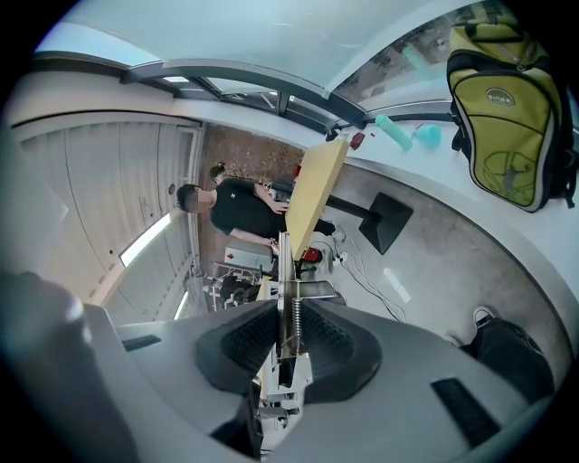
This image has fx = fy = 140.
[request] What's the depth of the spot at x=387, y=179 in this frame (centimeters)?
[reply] ~105.6 cm
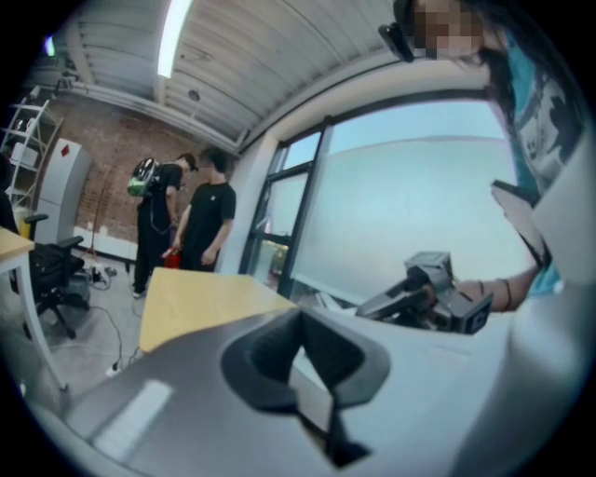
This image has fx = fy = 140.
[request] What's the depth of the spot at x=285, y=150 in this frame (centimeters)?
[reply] ~206.2 cm
